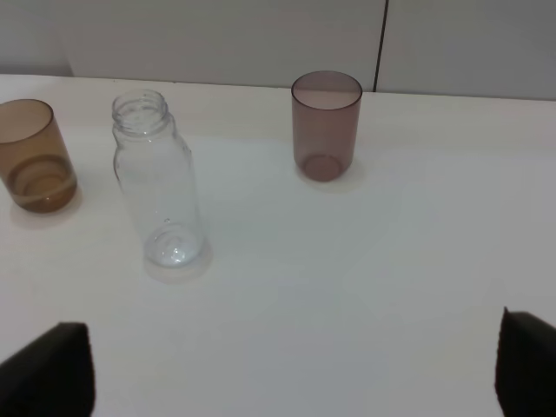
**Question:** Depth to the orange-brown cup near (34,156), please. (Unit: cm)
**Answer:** 47.8 centimeters.

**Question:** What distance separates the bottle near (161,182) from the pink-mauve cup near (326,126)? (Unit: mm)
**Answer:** 174 millimeters.

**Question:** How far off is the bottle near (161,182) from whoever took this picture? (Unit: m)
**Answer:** 0.407 meters.

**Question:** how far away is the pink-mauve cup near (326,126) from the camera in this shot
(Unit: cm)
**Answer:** 50.0 centimeters.

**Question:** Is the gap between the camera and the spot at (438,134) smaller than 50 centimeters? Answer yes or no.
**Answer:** No.

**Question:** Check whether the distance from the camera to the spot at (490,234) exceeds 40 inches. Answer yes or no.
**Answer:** No.

